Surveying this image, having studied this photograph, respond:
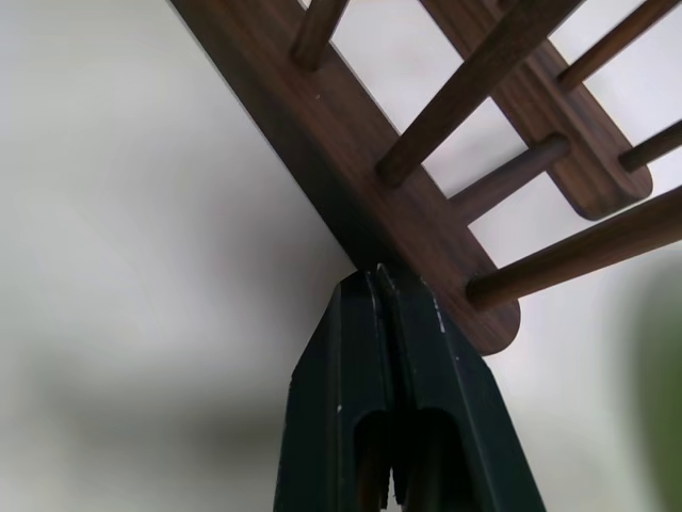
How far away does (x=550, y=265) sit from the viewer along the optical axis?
0.283 ft

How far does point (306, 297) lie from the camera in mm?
107

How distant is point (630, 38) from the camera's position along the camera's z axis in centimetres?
15.2

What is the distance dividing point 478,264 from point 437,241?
1.4 cm

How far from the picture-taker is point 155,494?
8.2cm

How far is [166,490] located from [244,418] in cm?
2.0

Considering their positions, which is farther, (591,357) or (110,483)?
(591,357)

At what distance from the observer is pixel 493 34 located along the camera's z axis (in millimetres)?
74

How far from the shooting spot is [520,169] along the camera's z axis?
0.147 meters

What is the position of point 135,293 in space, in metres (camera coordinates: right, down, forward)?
(-0.045, 0.009, 0.094)

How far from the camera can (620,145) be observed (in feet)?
0.543

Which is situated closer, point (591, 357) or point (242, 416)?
point (242, 416)

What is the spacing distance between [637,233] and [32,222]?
0.120 meters

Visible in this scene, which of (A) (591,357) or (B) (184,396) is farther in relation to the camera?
(A) (591,357)

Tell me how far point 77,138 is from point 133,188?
1.8 cm

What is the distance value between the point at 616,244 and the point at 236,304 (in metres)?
0.080

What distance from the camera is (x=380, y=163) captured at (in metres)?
0.107

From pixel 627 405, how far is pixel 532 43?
0.125 meters

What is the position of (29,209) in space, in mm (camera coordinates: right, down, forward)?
(-68, -10, 92)

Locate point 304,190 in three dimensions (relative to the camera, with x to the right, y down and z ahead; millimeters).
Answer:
(-9, -18, 119)

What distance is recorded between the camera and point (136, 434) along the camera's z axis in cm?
8.5
